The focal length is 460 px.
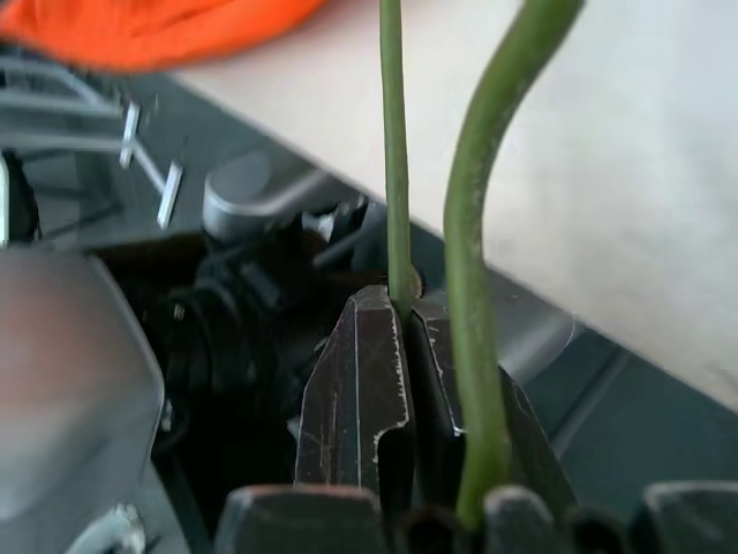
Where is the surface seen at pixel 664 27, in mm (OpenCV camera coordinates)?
(89, -74, 133)

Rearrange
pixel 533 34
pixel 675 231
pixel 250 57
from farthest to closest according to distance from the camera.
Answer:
pixel 250 57, pixel 675 231, pixel 533 34

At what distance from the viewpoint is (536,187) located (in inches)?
6.37

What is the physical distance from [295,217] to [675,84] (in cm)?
33.5

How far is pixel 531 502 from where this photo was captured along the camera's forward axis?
5.4 centimetres

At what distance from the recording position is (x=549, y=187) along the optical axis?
0.522ft

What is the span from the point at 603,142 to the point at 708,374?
0.258 feet

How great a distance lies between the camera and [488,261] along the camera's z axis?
175 mm

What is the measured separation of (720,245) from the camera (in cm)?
13.1

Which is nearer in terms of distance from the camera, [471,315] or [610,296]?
[471,315]

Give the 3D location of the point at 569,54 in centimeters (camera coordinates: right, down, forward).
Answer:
(6.8, -7.4, 15.0)

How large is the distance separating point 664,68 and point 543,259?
0.068m

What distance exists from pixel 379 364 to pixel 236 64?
0.231 meters

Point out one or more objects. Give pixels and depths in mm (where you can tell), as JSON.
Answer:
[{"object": "thin hanger wire", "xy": [394, 151]}, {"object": "shorts", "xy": [151, 28], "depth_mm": 255}]

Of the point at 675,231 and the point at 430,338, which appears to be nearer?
the point at 430,338

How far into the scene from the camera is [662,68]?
13.5cm

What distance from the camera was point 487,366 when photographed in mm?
60

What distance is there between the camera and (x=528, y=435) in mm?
60
